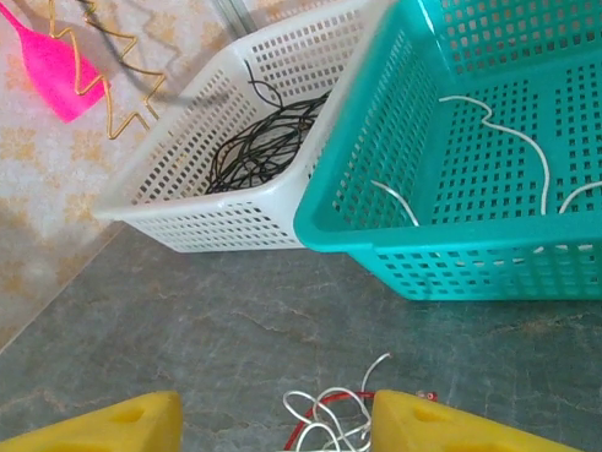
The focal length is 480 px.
How far is the spot at (272, 260) from me, looking through this camera?
About 46.1 cm.
What's the range from the camera to the spot at (10, 266)?
About 65.0 cm.
depth check: the spot at (381, 238) beyond the spot at (489, 167)?
Nope.
How much distance separates the camera from the spot at (148, 169)?
About 54.1 cm.
